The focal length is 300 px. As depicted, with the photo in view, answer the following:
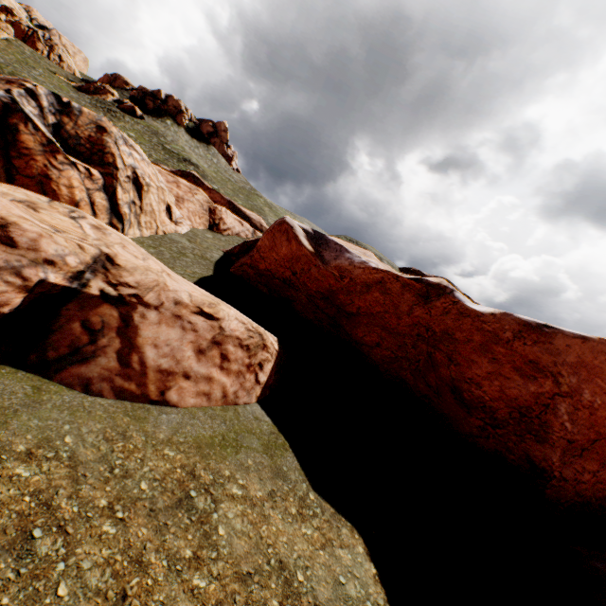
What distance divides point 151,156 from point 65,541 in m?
48.4

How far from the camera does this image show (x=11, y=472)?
6.18m

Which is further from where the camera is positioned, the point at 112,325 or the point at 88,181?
the point at 88,181

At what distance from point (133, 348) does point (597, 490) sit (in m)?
20.8

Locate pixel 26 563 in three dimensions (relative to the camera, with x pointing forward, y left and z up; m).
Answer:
(5.24, 4.77, -4.51)

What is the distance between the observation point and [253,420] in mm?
10789

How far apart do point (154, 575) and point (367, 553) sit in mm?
5575

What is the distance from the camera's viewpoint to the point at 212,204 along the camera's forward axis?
31.4 metres

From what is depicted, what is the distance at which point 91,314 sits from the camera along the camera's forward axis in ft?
30.2

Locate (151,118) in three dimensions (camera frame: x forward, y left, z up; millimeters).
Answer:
(58500, 29341, 35557)

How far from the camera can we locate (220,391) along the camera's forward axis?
1087cm

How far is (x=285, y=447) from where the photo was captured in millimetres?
10406

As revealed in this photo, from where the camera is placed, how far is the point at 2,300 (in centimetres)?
753

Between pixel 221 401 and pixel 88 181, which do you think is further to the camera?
pixel 88 181

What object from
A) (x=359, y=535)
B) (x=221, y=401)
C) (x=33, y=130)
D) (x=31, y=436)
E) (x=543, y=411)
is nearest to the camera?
(x=31, y=436)

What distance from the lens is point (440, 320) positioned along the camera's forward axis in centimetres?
1552

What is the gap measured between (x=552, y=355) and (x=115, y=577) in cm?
1598

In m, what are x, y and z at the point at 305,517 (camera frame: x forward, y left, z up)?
(8.50, -0.07, -6.02)

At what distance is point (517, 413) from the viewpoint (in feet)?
46.2

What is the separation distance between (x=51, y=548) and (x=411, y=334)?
1588 centimetres

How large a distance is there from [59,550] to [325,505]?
6461 millimetres

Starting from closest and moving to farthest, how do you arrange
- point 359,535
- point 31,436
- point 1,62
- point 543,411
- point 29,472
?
point 29,472 → point 31,436 → point 359,535 → point 543,411 → point 1,62

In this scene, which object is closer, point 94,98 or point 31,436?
point 31,436
